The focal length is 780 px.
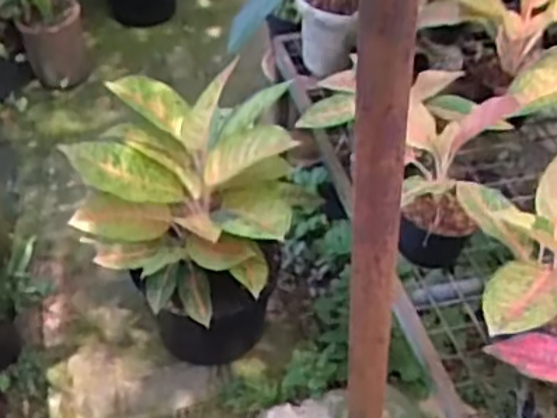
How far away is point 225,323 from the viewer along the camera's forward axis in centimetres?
179.6

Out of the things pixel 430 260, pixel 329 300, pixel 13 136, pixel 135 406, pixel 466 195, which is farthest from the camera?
pixel 13 136

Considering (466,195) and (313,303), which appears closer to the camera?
(466,195)

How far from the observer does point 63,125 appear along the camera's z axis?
2.463 meters

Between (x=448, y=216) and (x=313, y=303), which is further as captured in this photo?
(x=313, y=303)

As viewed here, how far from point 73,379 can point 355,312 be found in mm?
925

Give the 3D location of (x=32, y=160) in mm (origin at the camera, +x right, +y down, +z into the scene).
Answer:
(-732, -144, 2308)

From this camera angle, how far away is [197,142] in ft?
5.254

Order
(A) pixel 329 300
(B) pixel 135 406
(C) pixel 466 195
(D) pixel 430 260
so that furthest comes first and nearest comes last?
(A) pixel 329 300 → (B) pixel 135 406 → (D) pixel 430 260 → (C) pixel 466 195

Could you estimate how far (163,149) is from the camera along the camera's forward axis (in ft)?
4.989

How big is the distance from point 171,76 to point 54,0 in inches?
23.27

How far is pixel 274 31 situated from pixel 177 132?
20.15 inches

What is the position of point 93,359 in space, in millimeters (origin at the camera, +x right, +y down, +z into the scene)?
(-428, 348, 1793)

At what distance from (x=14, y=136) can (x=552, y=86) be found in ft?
5.029

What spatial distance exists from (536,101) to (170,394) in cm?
97.5

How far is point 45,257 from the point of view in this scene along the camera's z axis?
2028 mm

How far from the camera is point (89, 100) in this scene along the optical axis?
2584 mm

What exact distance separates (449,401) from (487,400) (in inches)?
25.49

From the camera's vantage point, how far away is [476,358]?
1779mm

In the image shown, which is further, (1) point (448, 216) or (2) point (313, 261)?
(2) point (313, 261)

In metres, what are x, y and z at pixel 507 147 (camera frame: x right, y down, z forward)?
(0.581, -0.155, 2.011)

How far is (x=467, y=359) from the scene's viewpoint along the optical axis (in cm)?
177.3

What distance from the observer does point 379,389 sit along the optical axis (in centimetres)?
123.2
